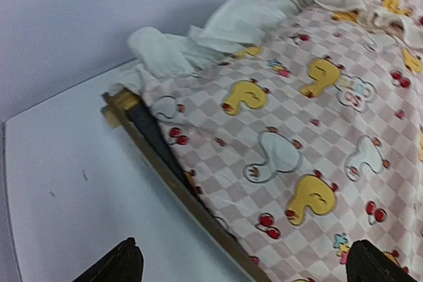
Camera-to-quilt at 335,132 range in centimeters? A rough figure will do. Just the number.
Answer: 25
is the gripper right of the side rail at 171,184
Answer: Yes
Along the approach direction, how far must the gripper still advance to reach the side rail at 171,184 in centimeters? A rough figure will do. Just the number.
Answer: 13
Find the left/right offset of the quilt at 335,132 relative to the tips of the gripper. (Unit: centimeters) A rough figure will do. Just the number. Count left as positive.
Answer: -8
